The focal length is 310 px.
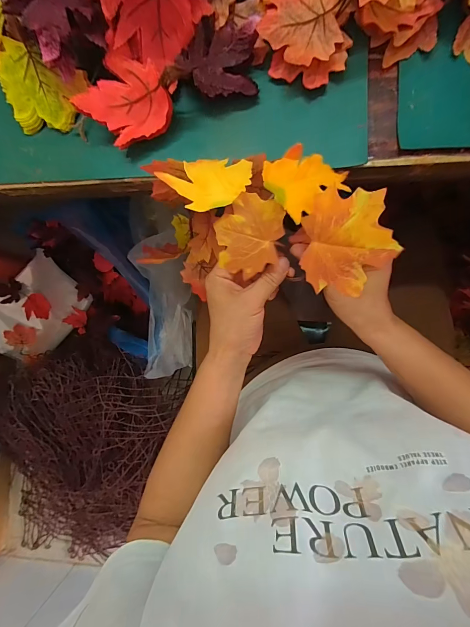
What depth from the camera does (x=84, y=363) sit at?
957mm

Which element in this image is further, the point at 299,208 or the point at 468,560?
the point at 299,208

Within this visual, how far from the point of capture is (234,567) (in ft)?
0.633

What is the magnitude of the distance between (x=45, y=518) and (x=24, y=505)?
4.21 inches

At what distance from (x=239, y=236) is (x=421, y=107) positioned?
24.6cm

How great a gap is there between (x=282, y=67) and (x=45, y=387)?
99.5 centimetres

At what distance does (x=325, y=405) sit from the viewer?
0.316m

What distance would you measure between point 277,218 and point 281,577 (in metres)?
0.257

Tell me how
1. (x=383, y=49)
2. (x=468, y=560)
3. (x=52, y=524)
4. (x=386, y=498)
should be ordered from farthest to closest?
(x=52, y=524), (x=383, y=49), (x=386, y=498), (x=468, y=560)

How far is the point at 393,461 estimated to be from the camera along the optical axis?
0.235 m

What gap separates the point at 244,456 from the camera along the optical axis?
27.2 cm

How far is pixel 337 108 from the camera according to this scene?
337mm

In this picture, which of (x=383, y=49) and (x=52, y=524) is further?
(x=52, y=524)

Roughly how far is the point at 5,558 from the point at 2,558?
1.6cm

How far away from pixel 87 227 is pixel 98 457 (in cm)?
66.8

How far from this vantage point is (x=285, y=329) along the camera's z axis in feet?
1.860

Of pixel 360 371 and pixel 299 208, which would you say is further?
pixel 360 371

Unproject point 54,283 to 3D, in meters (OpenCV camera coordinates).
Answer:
(-0.565, -0.095, 0.967)

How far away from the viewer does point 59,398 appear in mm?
926

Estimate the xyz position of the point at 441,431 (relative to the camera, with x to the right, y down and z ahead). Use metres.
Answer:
(0.173, 0.099, 0.260)

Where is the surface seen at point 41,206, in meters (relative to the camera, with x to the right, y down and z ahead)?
(-0.477, -0.263, 0.762)

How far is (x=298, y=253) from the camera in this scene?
0.294 m

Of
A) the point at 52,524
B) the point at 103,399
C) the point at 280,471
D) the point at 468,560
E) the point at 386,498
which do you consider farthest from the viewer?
the point at 52,524
